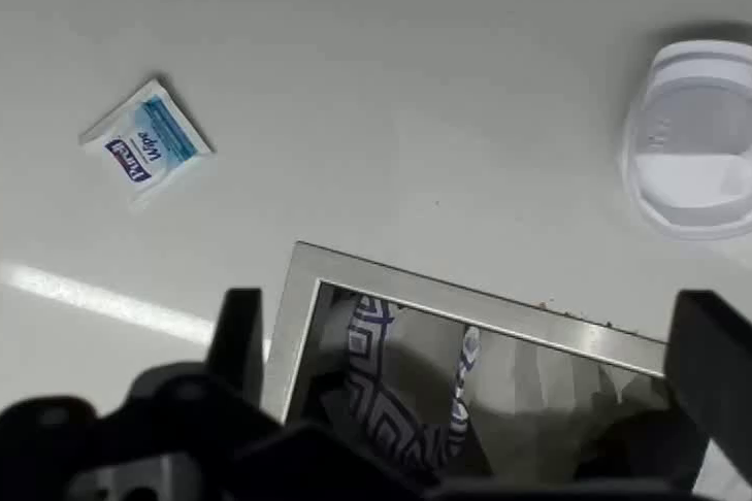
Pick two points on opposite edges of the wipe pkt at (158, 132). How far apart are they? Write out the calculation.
True size ≈ 5.0 cm
Edges: (117, 167), (184, 112)
Size in pixels = √((184 - 117)² + (167 - 112)²) = 87 px
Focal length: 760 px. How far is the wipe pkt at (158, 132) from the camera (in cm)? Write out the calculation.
Depth = focal length · true size / size in pixels = 760 · 5.0 / 87 = 43.7 cm
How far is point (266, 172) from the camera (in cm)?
40.5
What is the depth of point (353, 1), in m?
0.382
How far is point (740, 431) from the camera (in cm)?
13.3
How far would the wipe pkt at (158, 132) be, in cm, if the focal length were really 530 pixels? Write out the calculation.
Depth = focal length · true size / size in pixels = 530 · 5.0 / 87 = 30.5 cm
